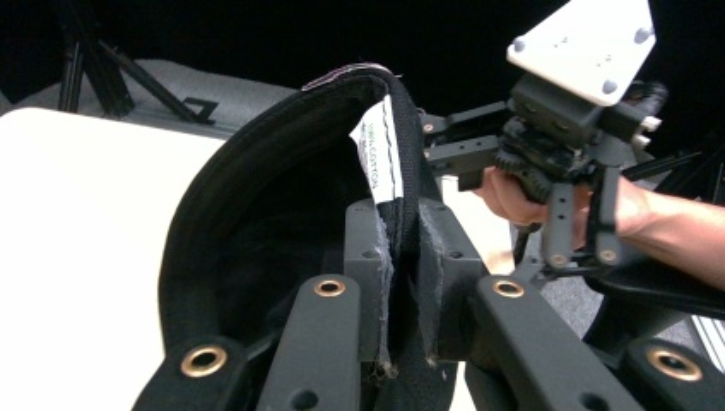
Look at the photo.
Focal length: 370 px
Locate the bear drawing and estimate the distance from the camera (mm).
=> The camera can't see the bear drawing from here.
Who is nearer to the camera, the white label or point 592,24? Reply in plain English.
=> I'd say the white label.
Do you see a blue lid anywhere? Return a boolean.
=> false
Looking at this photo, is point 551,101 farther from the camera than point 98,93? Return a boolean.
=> false
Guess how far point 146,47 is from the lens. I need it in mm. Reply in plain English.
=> I'd say 1498 mm.
